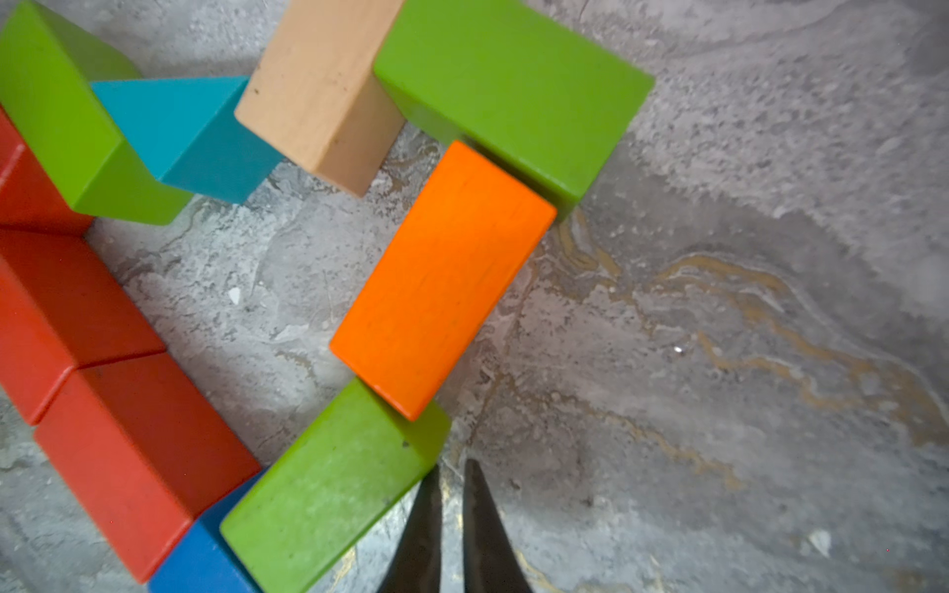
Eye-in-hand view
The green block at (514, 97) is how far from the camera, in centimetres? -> Roughly 7.7 centimetres
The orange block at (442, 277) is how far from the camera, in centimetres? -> Roughly 8.2 centimetres
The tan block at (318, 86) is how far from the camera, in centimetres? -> Roughly 8.7 centimetres
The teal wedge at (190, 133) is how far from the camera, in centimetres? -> Roughly 9.5 centimetres
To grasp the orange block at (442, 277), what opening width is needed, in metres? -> Roughly 0.030 metres
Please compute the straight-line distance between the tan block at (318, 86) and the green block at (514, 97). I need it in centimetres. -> Roughly 5.1 centimetres
